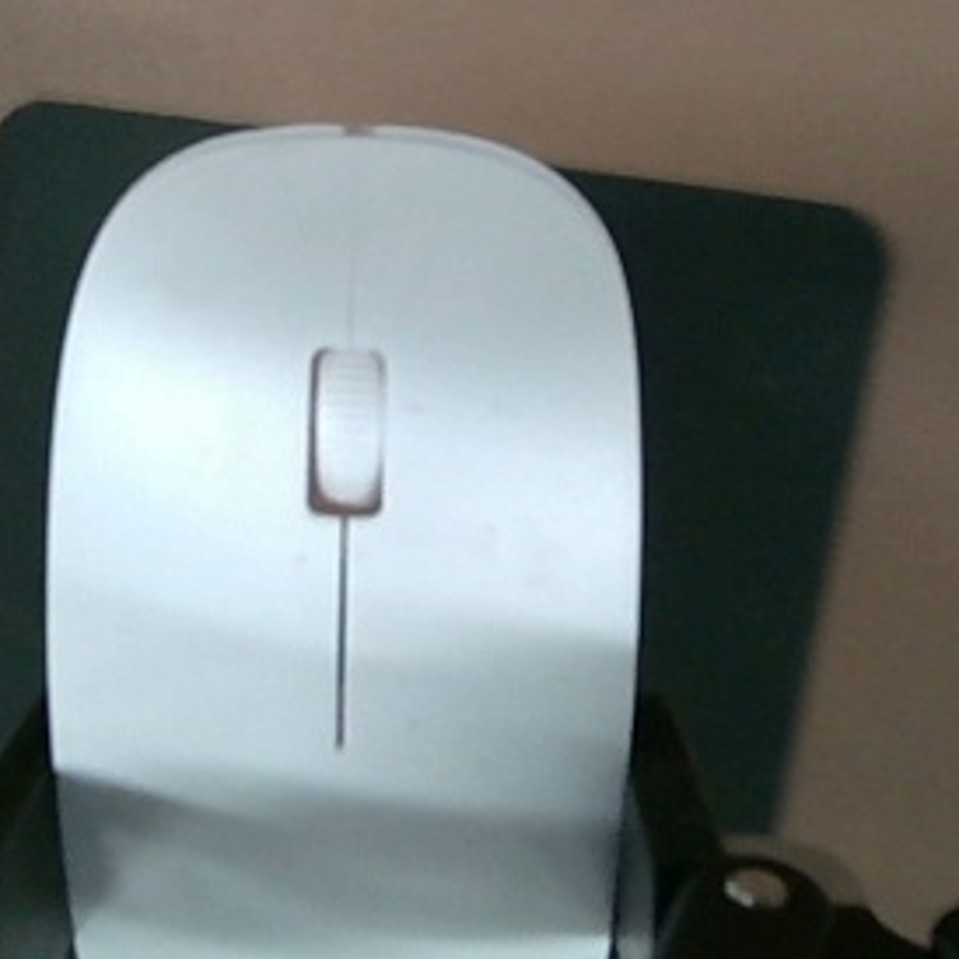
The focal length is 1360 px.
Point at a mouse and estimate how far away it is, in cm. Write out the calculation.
Pixel: (341, 533)
Opposite edges: (47, 614), (638, 614)
Size in pixels = 638 - 47 = 591 px
Real size ≈ 6.1 cm
Distance from the camera = focal length · real size / size in pixels = 1360 · 6.1 / 591 = 14.0 cm
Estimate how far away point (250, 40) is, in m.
0.246
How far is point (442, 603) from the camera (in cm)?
13.8
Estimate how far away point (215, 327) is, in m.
0.136
